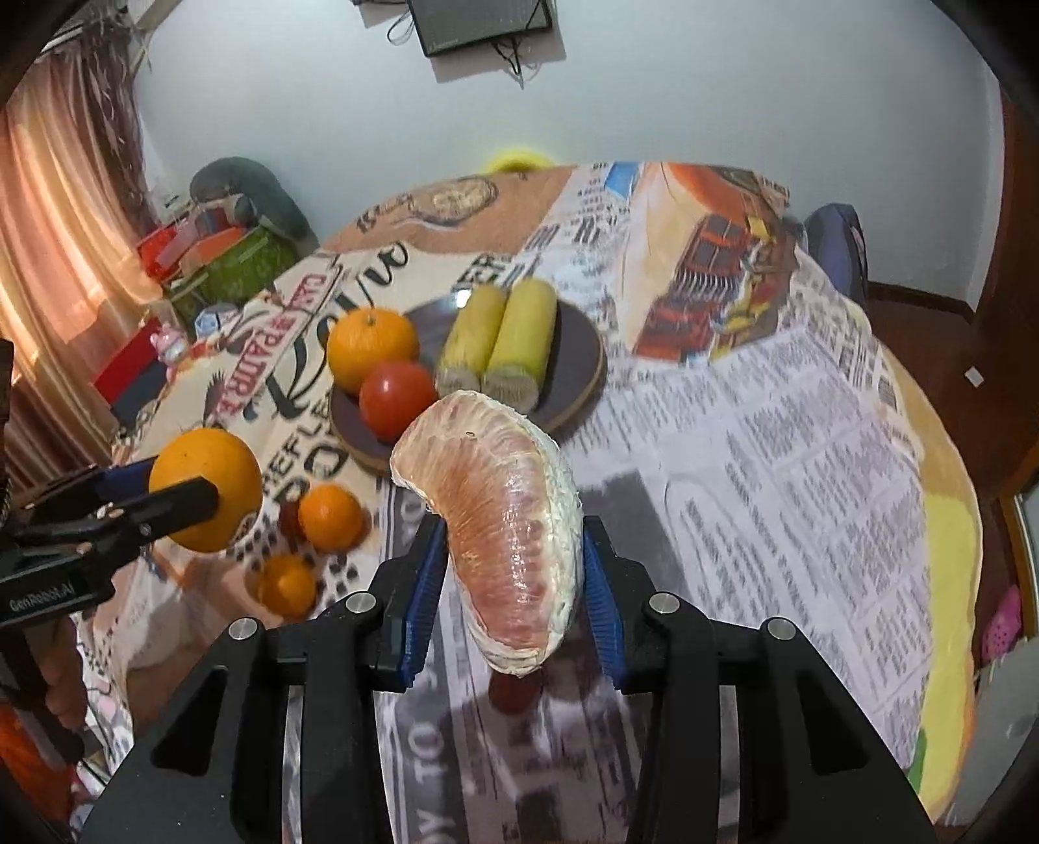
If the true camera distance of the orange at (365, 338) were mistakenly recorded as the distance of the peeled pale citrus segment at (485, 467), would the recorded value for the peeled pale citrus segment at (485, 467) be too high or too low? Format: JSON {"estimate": "too high"}
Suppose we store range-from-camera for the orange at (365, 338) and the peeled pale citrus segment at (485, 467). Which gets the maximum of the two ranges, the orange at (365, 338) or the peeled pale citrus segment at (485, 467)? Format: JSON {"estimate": "the orange"}
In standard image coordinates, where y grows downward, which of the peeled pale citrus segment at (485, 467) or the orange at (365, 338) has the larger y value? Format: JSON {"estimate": "the peeled pale citrus segment"}
